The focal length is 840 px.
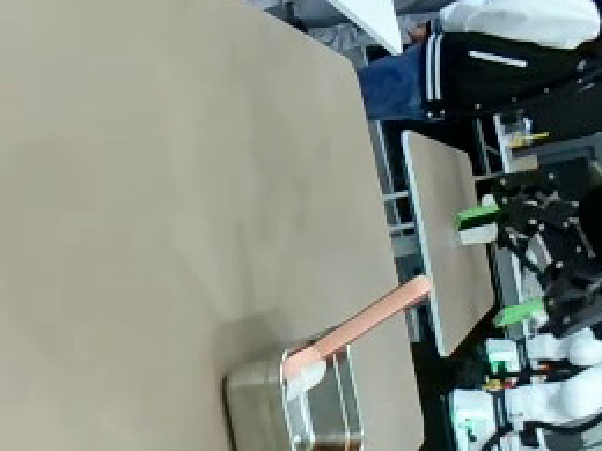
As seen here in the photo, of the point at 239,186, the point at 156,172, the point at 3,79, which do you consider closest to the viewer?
the point at 3,79

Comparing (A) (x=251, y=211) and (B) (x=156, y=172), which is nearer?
(B) (x=156, y=172)

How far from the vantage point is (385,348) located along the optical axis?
1.130 metres

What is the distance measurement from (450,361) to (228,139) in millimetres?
1657

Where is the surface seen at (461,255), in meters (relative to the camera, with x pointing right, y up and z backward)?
(0.496, -0.090, -2.557)

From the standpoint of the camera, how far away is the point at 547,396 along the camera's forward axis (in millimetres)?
2104

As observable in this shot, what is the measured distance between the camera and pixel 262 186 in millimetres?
816

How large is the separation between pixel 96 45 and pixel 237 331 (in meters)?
0.267

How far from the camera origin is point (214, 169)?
0.715 metres

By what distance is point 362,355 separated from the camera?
3.337 ft

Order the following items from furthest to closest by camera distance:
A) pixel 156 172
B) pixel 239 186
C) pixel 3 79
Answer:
pixel 239 186 > pixel 156 172 > pixel 3 79

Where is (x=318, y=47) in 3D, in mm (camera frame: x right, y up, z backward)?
(25, 238, -1105)

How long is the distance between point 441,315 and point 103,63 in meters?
1.699

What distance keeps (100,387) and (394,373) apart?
0.699m

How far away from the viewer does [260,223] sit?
0.790m

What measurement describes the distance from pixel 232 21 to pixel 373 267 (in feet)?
1.456

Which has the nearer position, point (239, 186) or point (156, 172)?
point (156, 172)

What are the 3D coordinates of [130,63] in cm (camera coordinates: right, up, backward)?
(-12.6, 12.2, -61.1)

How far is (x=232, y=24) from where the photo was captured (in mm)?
821

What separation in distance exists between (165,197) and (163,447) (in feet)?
0.615

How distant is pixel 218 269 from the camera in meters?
0.683

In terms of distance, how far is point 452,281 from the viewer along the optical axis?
2.345 m
